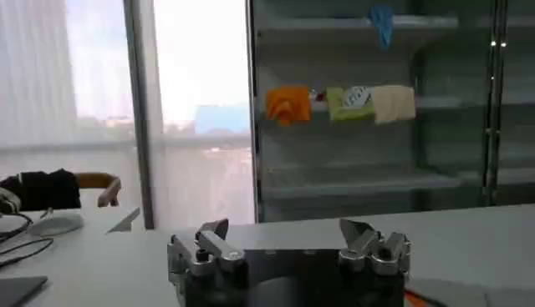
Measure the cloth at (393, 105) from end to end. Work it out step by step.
True size ≈ 15.0 cm
Edge pixels: (391, 85), (395, 120)
Size in the image = √((395 - 391)² + (120 - 85)²) = 35 px
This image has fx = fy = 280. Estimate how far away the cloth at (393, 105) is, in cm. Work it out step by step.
Distance from the camera = focal length · true size / size in the image = 280 · 15.0 / 35 = 120.0 cm
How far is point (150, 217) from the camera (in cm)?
177.1
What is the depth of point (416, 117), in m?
1.54
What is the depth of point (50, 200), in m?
1.44
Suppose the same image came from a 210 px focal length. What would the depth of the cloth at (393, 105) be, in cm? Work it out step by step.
Distance from the camera = focal length · true size / size in the image = 210 · 15.0 / 35 = 90.0 cm
